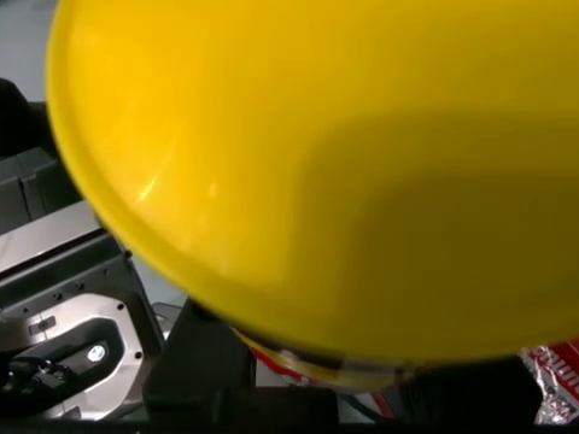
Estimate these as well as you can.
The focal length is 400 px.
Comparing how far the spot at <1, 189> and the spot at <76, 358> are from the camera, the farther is the spot at <1, 189>.
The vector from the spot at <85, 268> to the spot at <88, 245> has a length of 0.027m.
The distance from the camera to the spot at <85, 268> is 0.459m.
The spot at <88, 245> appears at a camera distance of 0.459m.
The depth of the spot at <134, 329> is 0.420m.
